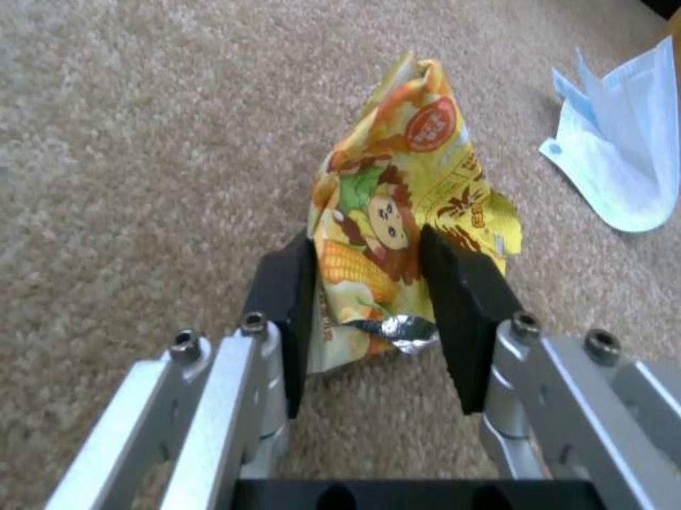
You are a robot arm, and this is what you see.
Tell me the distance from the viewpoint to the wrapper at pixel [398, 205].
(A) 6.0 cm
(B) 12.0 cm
B
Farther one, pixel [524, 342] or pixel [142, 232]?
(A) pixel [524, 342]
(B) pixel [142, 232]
B
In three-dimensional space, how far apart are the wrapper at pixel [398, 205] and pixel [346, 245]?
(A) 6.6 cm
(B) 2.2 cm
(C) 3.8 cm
B
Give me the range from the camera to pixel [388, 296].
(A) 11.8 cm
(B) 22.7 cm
A
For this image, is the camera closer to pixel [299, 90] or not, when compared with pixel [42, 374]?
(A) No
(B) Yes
A
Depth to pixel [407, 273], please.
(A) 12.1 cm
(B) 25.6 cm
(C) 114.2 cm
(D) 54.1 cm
A
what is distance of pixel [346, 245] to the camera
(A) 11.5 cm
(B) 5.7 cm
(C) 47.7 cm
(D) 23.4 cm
A
